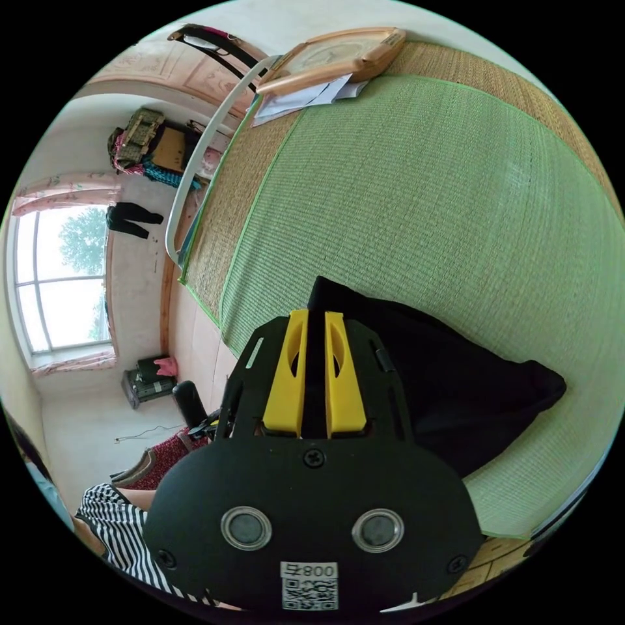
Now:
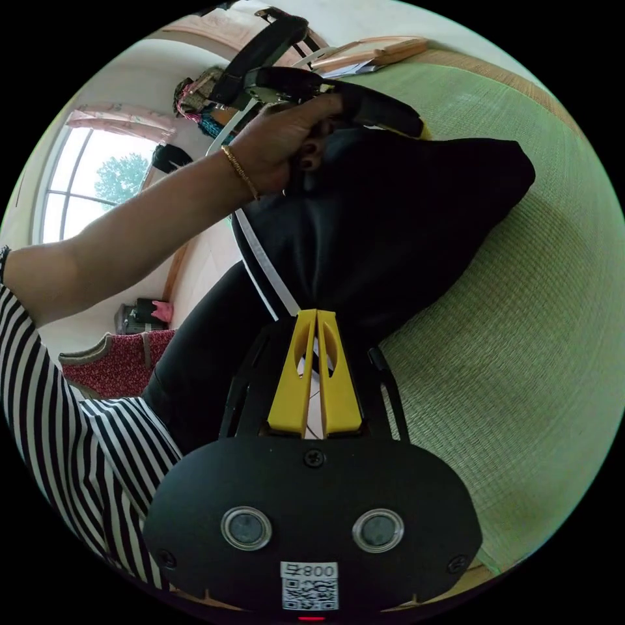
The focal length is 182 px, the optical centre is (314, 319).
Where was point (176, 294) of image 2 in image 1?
[175, 346]
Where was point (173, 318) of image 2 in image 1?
[179, 371]
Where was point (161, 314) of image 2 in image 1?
[167, 371]
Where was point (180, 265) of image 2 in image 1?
[169, 318]
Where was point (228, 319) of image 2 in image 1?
hidden
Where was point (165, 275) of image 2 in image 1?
[157, 331]
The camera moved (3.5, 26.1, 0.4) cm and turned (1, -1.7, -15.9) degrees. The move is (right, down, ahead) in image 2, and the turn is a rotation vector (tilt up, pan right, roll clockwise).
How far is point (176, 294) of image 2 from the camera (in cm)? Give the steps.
Match in image 1: (175, 346)
Lens distortion: too large to triangulate
Depth by eye: about 228.6 cm
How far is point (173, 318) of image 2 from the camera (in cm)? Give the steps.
Match in image 1: (179, 371)
Lens distortion: too large to triangulate
Depth by eye: about 229.5 cm
